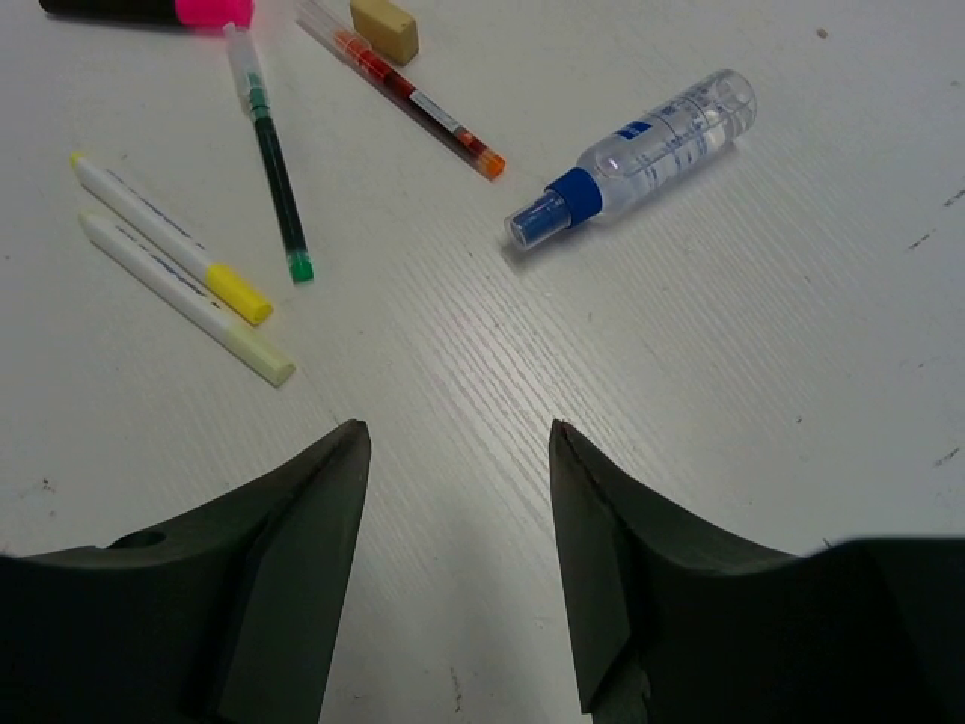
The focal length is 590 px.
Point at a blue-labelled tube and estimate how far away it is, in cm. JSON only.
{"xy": [643, 151], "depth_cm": 25.8}
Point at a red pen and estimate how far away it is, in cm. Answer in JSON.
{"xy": [407, 94], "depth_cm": 28.7}
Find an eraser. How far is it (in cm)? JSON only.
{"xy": [383, 26], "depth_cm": 28.4}
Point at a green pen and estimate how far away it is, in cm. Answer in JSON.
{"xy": [270, 166], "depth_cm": 27.6}
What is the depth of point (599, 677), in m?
0.090
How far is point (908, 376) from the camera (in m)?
0.263
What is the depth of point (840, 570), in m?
0.036
